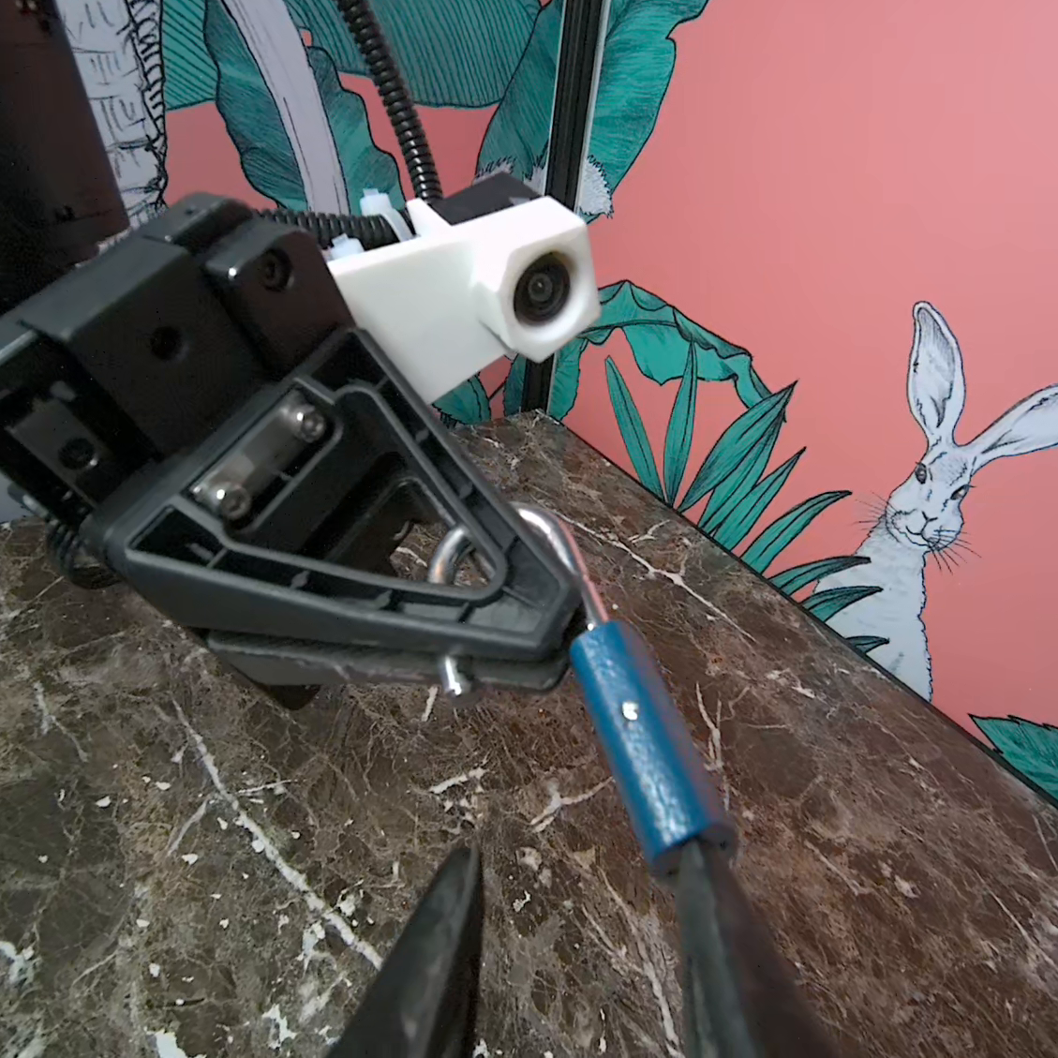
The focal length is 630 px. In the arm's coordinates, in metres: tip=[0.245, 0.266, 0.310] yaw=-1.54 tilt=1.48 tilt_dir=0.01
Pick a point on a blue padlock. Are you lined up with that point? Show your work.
Blue padlock: at (644, 742)
Spot straight below the gripper: below the image
Error right in the image ≈ 0.008 m
Error up in the image ≈ 0.010 m
Image right, in the arm's axes = (cos(yaw), sin(yaw)) = (cos(-1.54), sin(-1.54)) = (0.031, -1.000)
Image up, in the arm's axes = (-sin(yaw), cos(yaw)) = (1.000, 0.031)
Move = error right × image right + error up × image up = 0.008 × (0.031, -1.000) + 0.010 × (1.000, 0.031) = (0.010, -0.008) m
New position = tip + move = (0.245, 0.266) + (0.010, -0.008) = (0.255, 0.258) m
Length of the move = √(0.010² + (-0.008)²) = 0.013 m
Lined up (within 0.02 m)? 0.013 < 0.02, so yes
